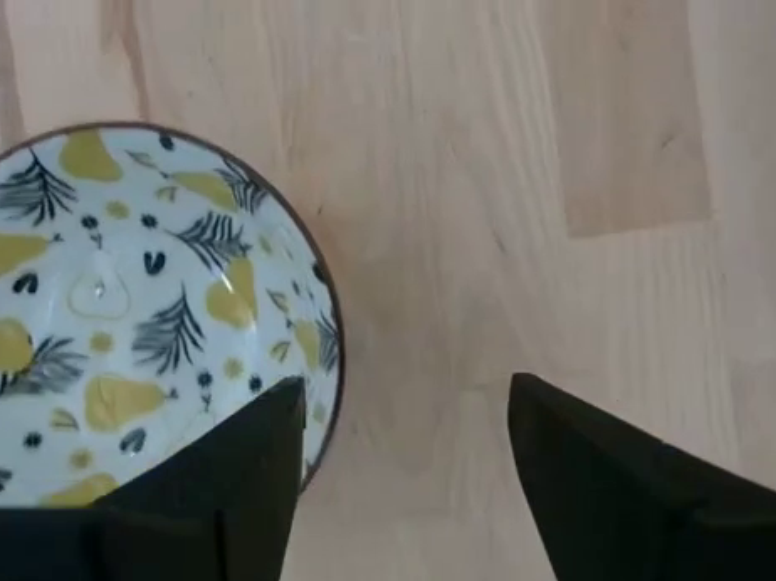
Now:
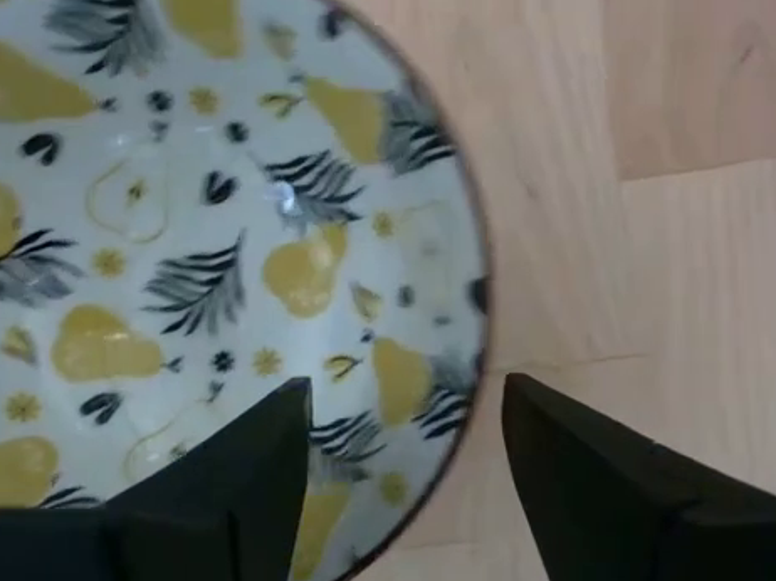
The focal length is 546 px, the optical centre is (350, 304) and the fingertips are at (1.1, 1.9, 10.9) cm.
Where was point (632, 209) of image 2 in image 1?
[579, 259]
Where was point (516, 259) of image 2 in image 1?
[490, 295]
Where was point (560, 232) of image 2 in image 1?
[524, 276]
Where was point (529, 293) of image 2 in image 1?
[503, 321]
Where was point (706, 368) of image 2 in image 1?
[639, 381]
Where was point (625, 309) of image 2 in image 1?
[576, 335]
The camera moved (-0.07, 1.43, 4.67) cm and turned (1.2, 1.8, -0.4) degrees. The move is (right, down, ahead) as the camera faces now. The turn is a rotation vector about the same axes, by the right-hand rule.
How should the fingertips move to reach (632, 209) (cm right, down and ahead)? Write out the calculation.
In image 1: (579, 259)
Lens distortion: small
Corrected for the turn = (579, 259) rotated by (-1.2, -1.8, 0.4) degrees = (559, 273)
Disparity in x = 559 - 632 = -73 px
Pixels from centre = 559 - 350 = 209 px
Depth = (focal length · move right - pixels from centre · move ahead) / disparity = (546 · (-0.07) - 209 · 4.67) / (-73) = (-38.22 - 976.03) / (-73) = -1014.25 / (-73) = 13.9 cm
Right of the camera = (x - centre x) · depth / focal length = (632 - 350) · 13.9 / 546 = 7.2 cm
Down from the camera = (y - centre y) · depth / focal length = (209 - 304) · 13.9 / 546 = -2.4 cm
From the fingertips = (right, down, depth) - fingertips = (7.2, -2.4, 13.9) - (1.1, 1.9, 10.9) = (6.1, -4.3, 3.0) cm
Between the fingers? no
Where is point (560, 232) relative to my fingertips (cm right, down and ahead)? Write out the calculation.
In image 1: (524, 276)
Lens distortion: small
Corrected for the turn = (524, 276) rotated by (-1.2, -1.8, 0.4) degrees = (505, 289)
Disparity in y = 289 - 232 = 57 px
Pixels from centre = 289 - 304 = -15 px
Depth = (focal length · move down - pixels from centre · move ahead) / disparity = (546 · 1.43 - (-15) · 4.67) / 57 = (780.78 - (-70.05)) / 57 = 850.83 / 57 = 14.9 cm
Right of the camera = (x - centre x) · depth / focal length = (560 - 350) · 14.9 / 546 = 5.7 cm
Down from the camera = (y - centre y) · depth / focal length = (232 - 304) · 14.9 / 546 = -2.0 cm
From the fingertips = (right, down, depth) - fingertips = (5.7, -2.0, 14.9) - (1.1, 1.9, 10.9) = (4.6, -3.9, 4.0) cm
Between the fingers? no
